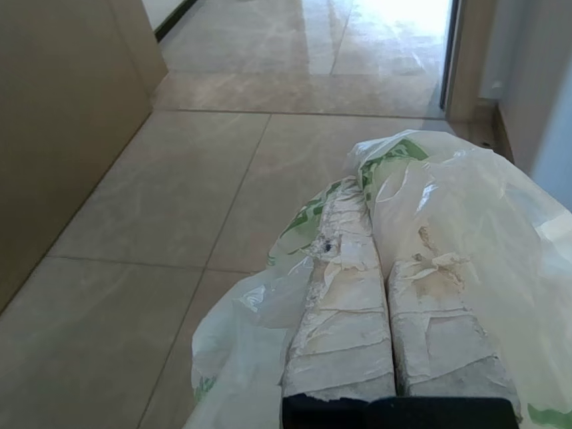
The spot at x=31, y=169 nearer to the lens than the spot at x=60, y=357? Answer in JSON.
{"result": false}
what is distance between the spot at x=175, y=179 and the spot at x=31, y=169
(Unit: cm) Answer in JSON.
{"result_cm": 33.0}
Please report the distance between the lens and the spot at x=175, y=179. (Unit: cm) Answer in JSON.
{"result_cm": 123.4}
Depth of the spot at x=26, y=310 from the viewer, in cm? Answer in JSON.
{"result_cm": 99.2}
From this vantage point, how far off is the spot at x=10, y=90, in cm? Answer in JSON.
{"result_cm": 98.2}
How far does the spot at x=66, y=272 lie from the point of view of this shot, in cm? Answer in JSON.
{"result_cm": 105.6}
dist the spot at x=155, y=226 to the spot at x=60, y=357, in cm? Answer in JSON.
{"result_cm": 35.4}
